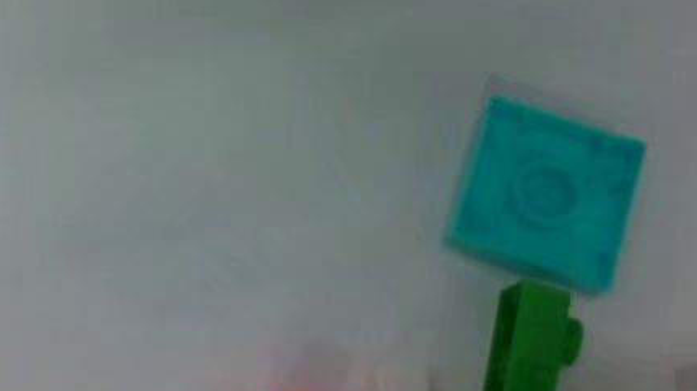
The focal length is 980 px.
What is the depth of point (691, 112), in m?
0.21
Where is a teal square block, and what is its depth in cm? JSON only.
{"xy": [546, 201], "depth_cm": 19.7}
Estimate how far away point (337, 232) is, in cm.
20.5
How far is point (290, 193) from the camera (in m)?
0.21
